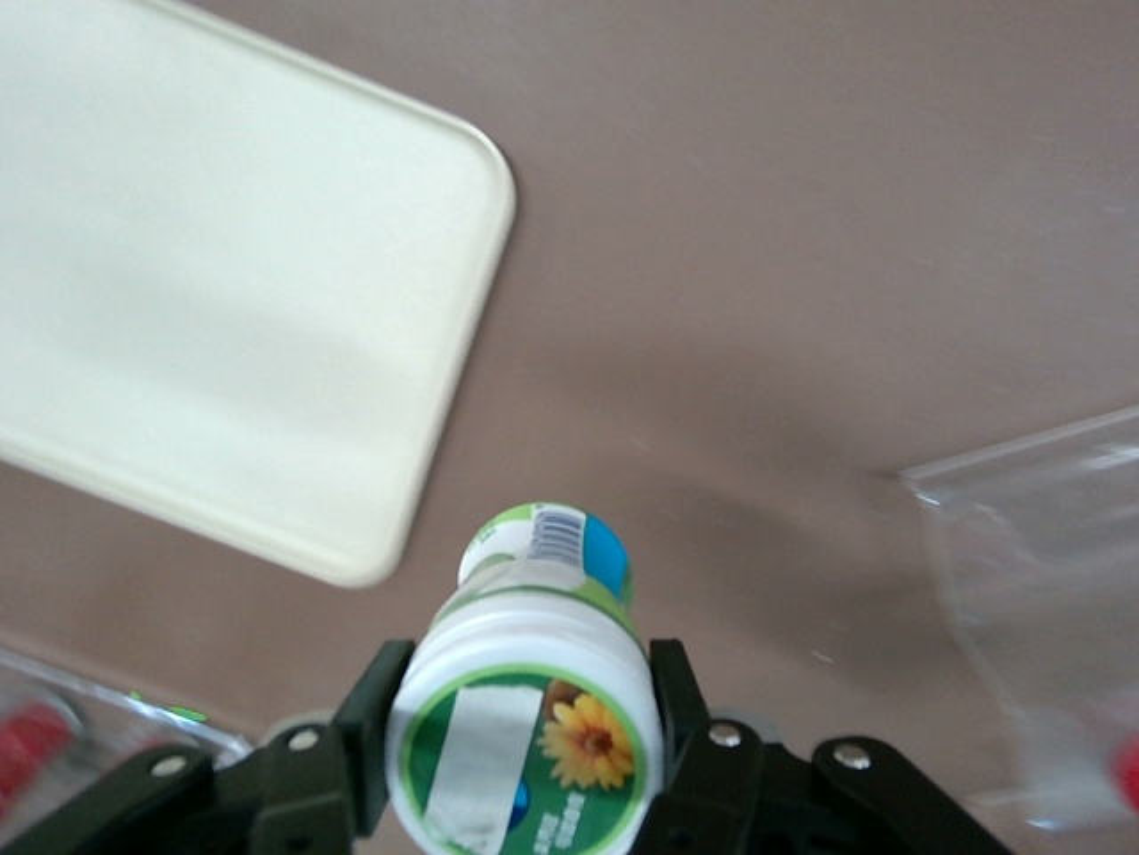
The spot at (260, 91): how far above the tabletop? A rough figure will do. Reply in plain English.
Relative to the tabletop, the height of the spot at (260, 91) is 0 mm.

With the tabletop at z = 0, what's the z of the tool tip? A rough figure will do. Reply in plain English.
The fingertips are 226 mm off the tabletop.

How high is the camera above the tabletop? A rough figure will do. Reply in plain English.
The camera is 354 mm above the tabletop.

